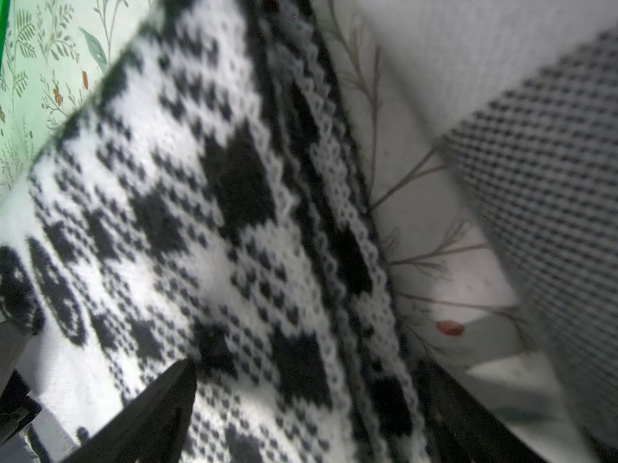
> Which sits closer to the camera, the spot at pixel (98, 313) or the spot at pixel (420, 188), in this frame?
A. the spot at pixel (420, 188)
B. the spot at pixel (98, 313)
A. the spot at pixel (420, 188)
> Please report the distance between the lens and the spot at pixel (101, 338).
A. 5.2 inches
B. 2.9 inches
A. 5.2 inches
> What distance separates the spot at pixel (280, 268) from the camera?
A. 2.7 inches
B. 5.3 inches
A. 2.7 inches
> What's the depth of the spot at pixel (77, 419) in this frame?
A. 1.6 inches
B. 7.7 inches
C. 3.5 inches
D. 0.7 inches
B. 7.7 inches
